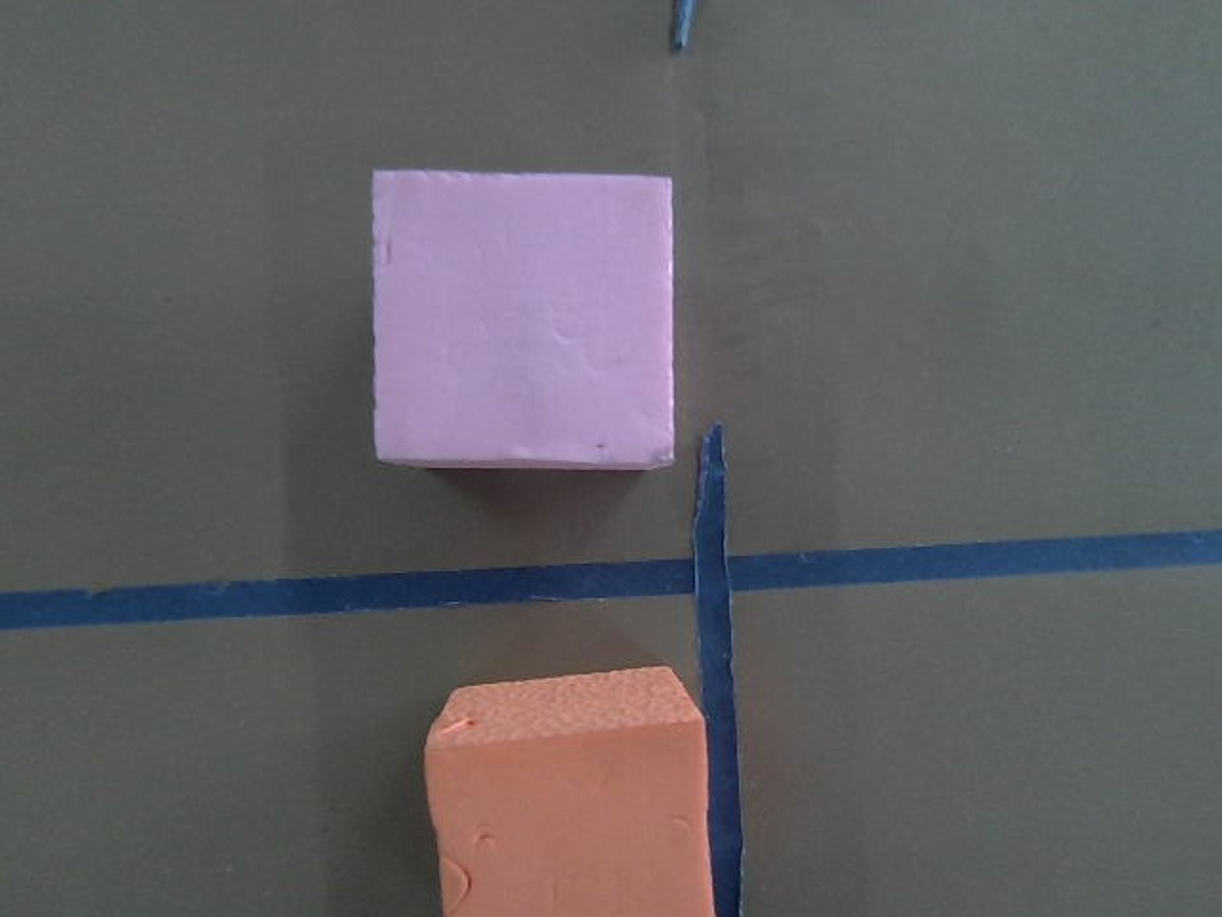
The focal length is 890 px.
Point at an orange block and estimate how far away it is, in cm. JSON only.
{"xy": [569, 801], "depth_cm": 19.4}
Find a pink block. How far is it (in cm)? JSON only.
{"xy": [522, 314], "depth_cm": 20.0}
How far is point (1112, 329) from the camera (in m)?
0.27
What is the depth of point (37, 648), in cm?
24.6
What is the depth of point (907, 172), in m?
0.27
